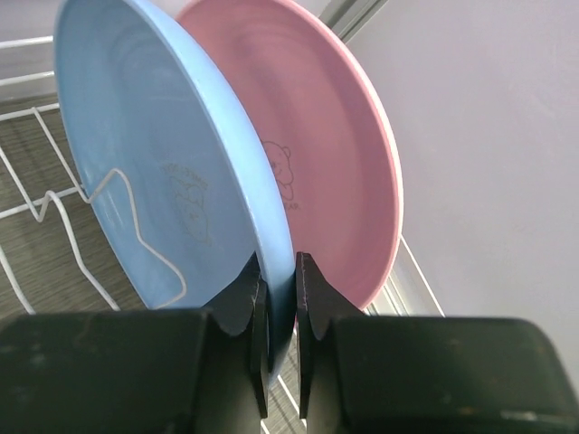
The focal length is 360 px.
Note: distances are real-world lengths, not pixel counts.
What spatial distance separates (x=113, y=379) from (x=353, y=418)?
22mm

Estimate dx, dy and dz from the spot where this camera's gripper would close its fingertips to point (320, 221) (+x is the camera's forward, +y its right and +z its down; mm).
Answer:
(57, 20, -15)

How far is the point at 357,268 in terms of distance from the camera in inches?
7.62

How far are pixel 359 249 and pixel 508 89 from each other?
0.722 ft

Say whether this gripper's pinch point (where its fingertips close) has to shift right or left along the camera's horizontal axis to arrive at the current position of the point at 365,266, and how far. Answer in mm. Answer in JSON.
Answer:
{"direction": "right", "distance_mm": 42}

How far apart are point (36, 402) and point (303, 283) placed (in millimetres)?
79

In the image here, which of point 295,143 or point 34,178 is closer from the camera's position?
point 295,143

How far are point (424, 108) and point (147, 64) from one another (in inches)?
11.32

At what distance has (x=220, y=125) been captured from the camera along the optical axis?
4.09 inches

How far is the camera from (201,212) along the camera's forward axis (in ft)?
0.605

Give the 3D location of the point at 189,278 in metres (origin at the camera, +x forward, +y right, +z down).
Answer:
(0.215, -0.061, 0.038)

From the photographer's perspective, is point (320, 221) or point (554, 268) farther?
point (554, 268)

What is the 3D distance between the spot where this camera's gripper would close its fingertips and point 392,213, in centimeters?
5.7

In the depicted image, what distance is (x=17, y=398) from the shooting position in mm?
30

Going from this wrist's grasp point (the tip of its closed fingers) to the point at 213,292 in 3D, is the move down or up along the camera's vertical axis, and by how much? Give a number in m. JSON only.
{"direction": "down", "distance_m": 0.025}

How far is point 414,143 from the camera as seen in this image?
38.0cm

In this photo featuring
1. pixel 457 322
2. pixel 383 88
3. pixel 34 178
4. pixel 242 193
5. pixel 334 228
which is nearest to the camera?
pixel 457 322

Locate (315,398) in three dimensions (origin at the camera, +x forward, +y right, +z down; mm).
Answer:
(64, 4, 33)

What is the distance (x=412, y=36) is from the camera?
1.110 feet

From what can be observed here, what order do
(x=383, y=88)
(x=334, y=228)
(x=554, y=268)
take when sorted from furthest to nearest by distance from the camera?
(x=383, y=88)
(x=554, y=268)
(x=334, y=228)

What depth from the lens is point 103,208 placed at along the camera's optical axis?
0.781 feet

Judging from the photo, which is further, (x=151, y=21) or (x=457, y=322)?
(x=151, y=21)

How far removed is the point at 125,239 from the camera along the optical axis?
240 millimetres

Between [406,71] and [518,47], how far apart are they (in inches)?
3.97

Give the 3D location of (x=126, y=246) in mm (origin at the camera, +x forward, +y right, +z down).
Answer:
(241, -113, 20)

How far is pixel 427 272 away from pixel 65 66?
407mm

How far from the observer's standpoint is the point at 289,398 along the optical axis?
1.008 feet
